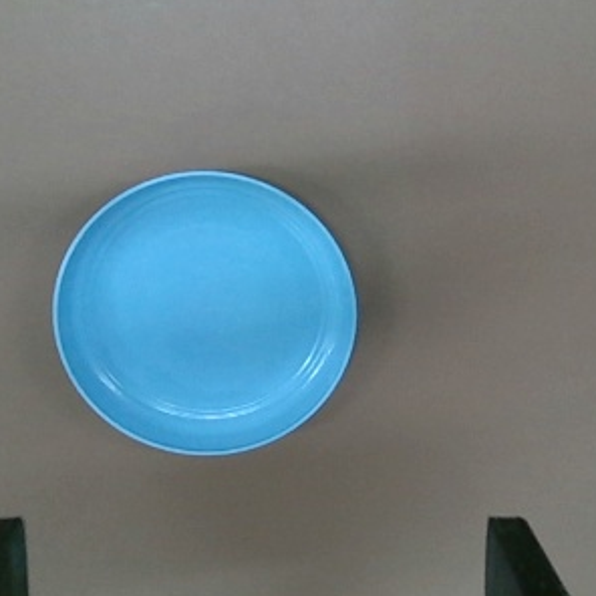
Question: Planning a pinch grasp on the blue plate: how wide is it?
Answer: 0.200 metres.

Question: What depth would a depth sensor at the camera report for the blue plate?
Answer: 0.531 metres.

